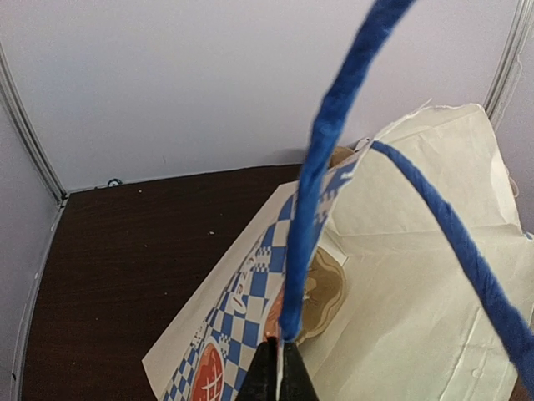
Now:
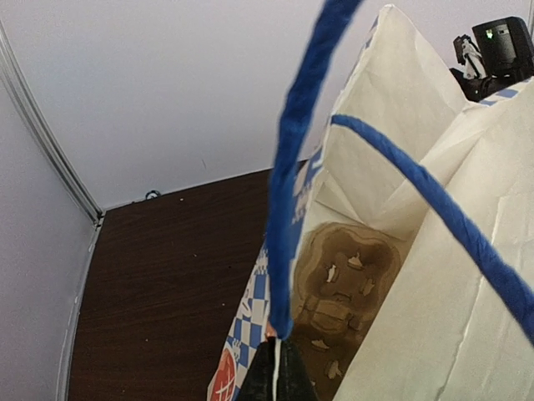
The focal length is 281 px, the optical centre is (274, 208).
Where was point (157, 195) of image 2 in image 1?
[118, 183]
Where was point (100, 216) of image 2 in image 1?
[64, 198]
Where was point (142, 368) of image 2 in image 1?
[90, 343]
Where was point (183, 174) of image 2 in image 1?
[144, 166]
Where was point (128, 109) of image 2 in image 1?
[100, 102]
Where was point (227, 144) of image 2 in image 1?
[187, 144]
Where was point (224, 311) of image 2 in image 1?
[165, 299]
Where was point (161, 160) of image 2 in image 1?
[125, 152]
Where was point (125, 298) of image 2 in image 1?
[80, 279]
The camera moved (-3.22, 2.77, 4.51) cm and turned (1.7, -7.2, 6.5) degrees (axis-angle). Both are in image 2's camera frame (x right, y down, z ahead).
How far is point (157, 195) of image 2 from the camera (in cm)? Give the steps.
Match in image 1: (118, 183)
Lens distortion: too large to triangulate
Depth ≈ 60.7 cm
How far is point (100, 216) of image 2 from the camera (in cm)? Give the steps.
Match in image 1: (64, 198)
Lens distortion: too large to triangulate
Depth ≈ 60.5 cm
